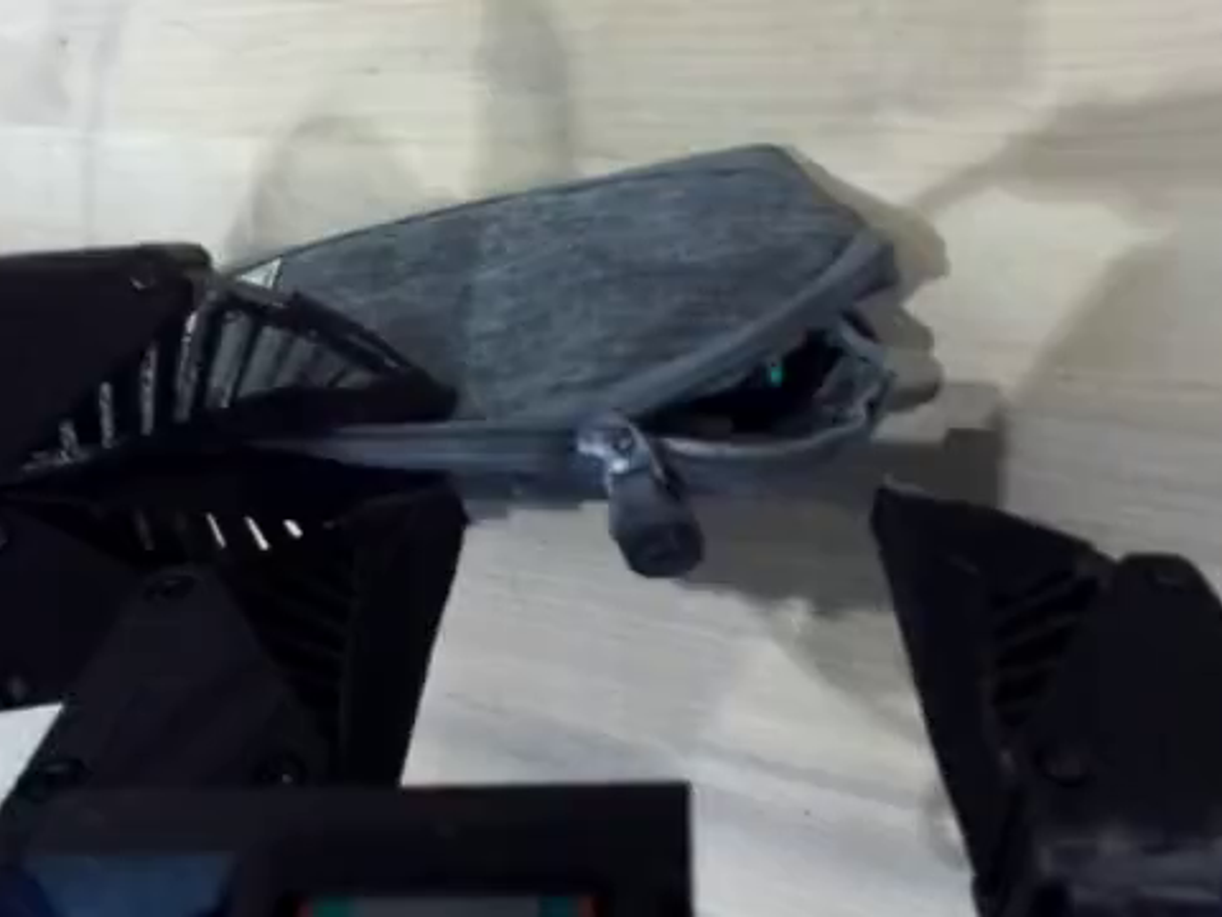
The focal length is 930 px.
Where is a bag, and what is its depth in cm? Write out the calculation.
Location: (630, 304)
Endpoints: (292, 447), (868, 328)
Size in pixels = √((868 − 292)² + (447 − 328)²) = 588 px
Physical size ≈ 13.5 cm
Distance from the camera = focal length × physical size / size in pixels = 930 × 13.5 / 588 = 21.4 cm
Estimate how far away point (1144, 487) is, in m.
0.236
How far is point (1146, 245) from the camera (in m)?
0.226
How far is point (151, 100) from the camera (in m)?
0.323
